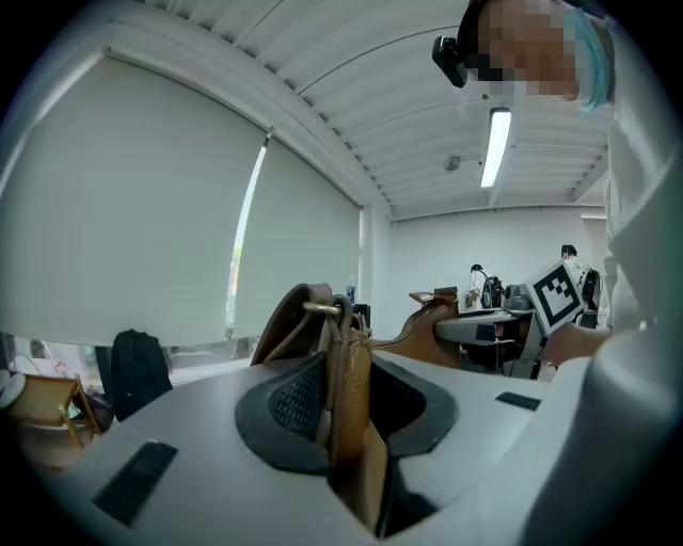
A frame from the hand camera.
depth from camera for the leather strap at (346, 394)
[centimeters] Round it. Roughly 7 centimeters.
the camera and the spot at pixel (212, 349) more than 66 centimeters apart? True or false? True
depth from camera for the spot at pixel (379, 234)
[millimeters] Its depth is about 2774 millimeters.
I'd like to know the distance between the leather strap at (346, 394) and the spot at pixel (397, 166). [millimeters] Roughly 2703 millimeters in a straight line.
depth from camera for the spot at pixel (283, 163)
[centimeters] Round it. Estimated at 135 centimeters.
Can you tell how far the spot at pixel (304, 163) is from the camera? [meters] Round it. Maybe 1.59 meters.
